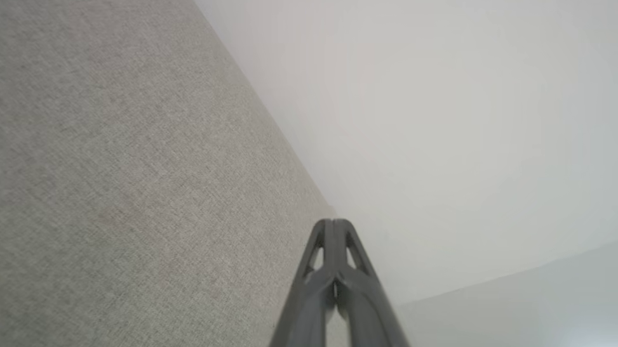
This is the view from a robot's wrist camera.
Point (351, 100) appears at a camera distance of 59.9 cm.
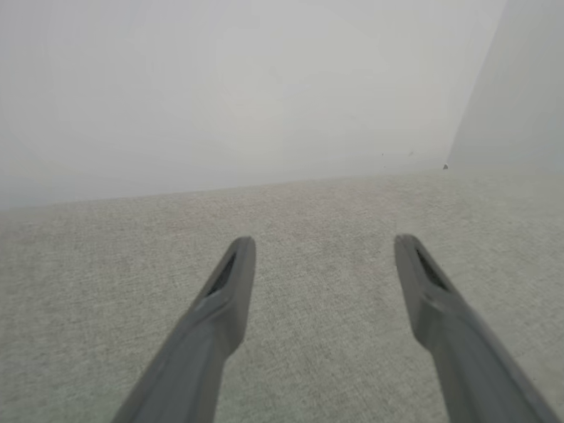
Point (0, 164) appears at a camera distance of 37.5 cm.
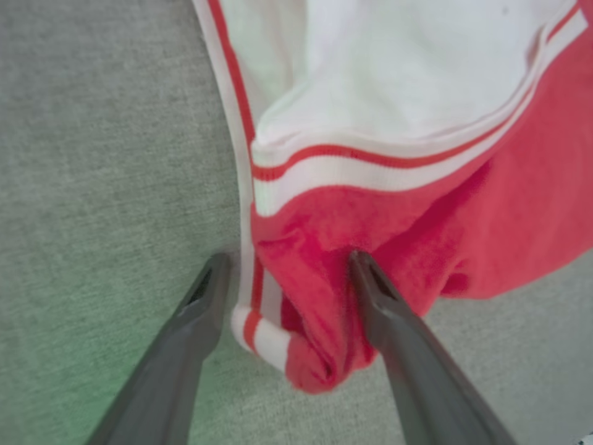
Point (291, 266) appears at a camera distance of 9.4 cm.
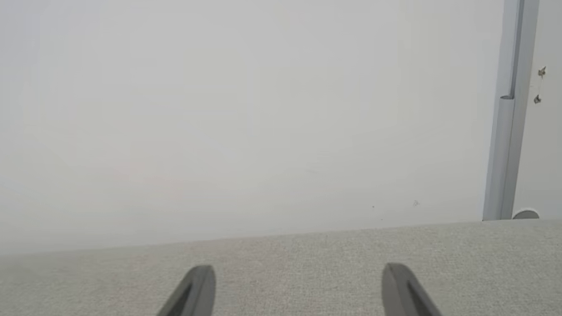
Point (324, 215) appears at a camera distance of 66.4 cm.
